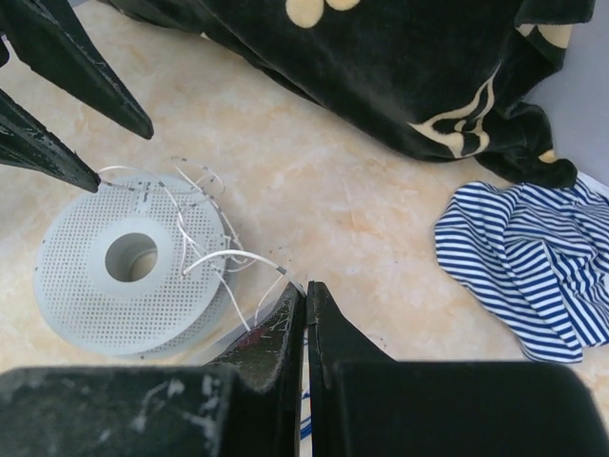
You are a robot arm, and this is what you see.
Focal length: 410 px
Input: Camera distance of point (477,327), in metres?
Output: 0.464 metres
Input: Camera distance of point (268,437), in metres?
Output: 0.055 metres
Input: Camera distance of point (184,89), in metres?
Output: 0.600 metres
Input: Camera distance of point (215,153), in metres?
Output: 0.558 metres
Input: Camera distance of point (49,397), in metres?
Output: 0.033 metres
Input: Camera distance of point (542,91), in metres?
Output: 0.515 metres
